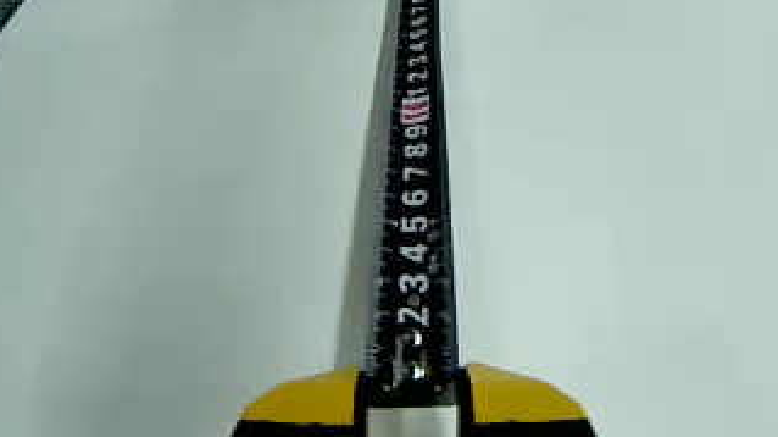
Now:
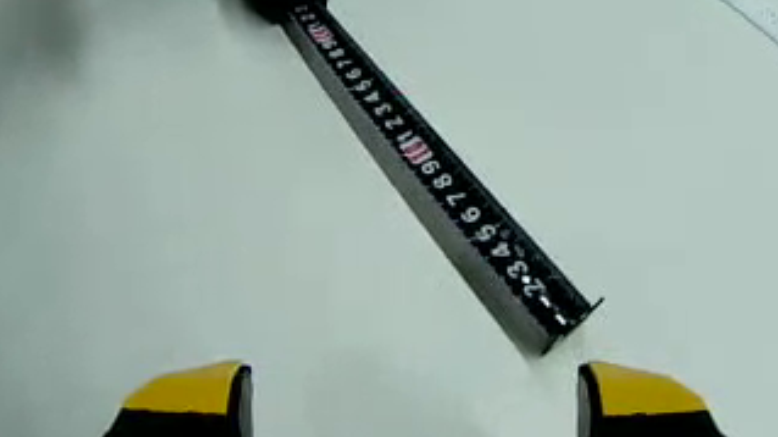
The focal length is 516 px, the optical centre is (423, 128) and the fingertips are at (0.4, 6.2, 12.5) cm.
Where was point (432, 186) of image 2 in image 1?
[400, 151]
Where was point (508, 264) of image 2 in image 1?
[407, 270]
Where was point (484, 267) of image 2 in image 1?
[375, 258]
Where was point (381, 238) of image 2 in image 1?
[333, 187]
